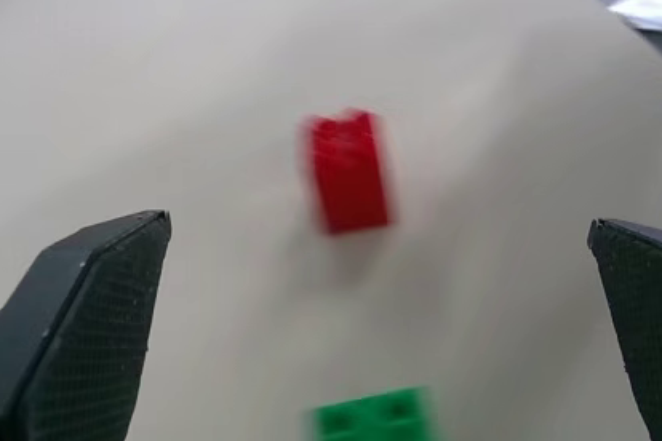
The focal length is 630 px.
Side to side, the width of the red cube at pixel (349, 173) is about 3 centimeters.
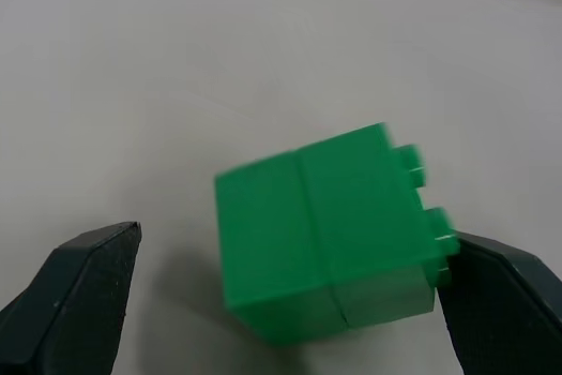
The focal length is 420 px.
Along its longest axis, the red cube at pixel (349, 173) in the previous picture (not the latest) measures 5 centimeters.
